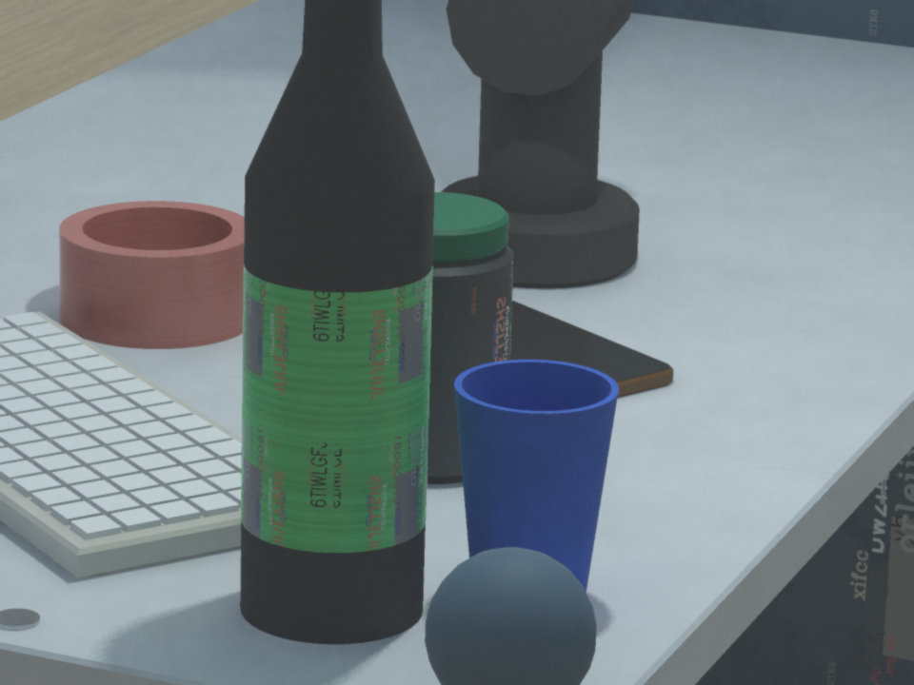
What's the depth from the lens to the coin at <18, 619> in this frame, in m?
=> 1.55 m.
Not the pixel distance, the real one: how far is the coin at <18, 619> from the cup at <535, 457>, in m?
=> 0.22 m.
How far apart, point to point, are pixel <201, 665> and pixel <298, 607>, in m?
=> 0.05 m.
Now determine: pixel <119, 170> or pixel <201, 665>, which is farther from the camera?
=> Pixel <119, 170>.
